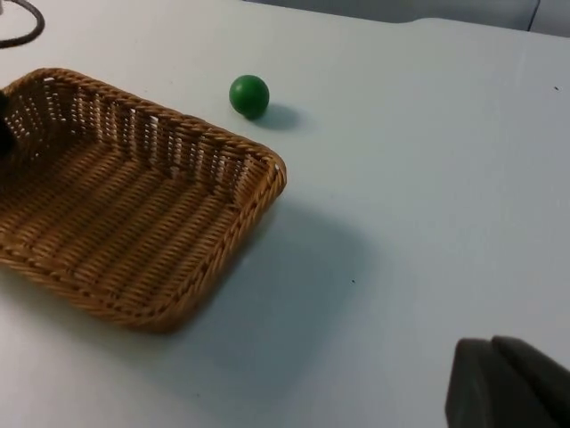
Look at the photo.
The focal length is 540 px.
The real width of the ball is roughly four centimetres.
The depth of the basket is forty-nine centimetres.
